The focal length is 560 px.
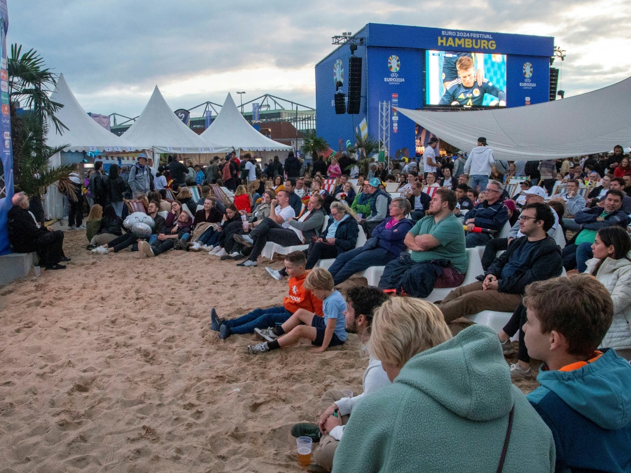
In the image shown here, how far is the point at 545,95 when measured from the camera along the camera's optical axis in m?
28.7

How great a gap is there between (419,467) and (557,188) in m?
9.55

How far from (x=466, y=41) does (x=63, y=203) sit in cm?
2046

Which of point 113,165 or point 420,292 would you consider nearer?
point 420,292

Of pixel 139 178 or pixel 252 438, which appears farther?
pixel 139 178

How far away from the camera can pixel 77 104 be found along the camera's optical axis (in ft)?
52.3

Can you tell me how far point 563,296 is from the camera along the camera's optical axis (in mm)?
1653

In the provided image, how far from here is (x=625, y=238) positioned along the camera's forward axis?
3911mm

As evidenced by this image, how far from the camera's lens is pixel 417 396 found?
119cm

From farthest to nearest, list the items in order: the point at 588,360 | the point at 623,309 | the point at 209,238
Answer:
the point at 209,238
the point at 623,309
the point at 588,360

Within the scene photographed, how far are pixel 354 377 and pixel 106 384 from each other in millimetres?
1753

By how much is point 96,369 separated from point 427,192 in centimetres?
624

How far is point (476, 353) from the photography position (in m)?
1.25

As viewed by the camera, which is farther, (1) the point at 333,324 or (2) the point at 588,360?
(1) the point at 333,324

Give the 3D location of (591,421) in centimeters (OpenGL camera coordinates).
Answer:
(69, -47, -149)

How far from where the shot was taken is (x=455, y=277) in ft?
17.6

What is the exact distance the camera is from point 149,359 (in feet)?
14.3

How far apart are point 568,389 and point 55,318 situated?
204 inches

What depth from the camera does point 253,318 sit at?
196 inches

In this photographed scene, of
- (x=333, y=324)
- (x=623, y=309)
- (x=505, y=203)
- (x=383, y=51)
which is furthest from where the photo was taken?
(x=383, y=51)

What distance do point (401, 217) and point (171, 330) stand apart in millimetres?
2783

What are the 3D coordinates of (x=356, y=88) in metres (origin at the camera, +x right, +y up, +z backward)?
(1.73, 6.39, -24.40)

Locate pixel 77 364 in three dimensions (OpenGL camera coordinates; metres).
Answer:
(-1.87, -1.00, -4.28)
